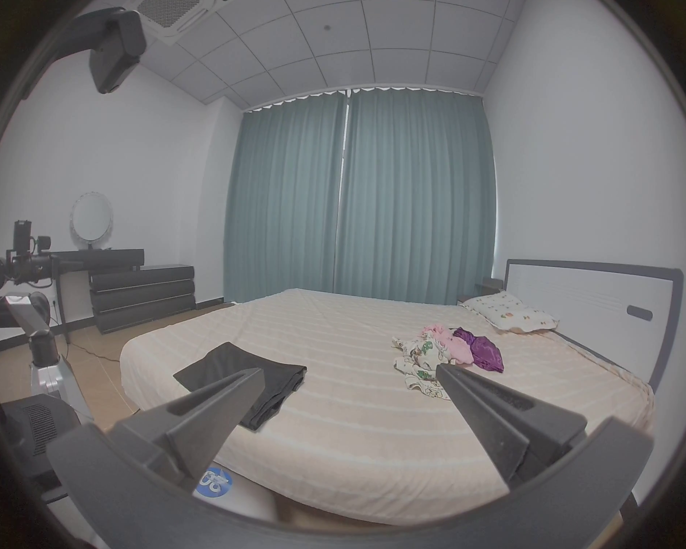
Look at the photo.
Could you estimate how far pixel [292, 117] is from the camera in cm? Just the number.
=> 199
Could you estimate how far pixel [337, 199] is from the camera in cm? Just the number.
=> 197
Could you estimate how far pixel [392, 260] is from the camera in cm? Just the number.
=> 191
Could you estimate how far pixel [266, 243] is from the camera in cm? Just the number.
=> 225
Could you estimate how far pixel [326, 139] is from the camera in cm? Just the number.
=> 193
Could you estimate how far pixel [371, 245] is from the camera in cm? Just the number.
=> 194
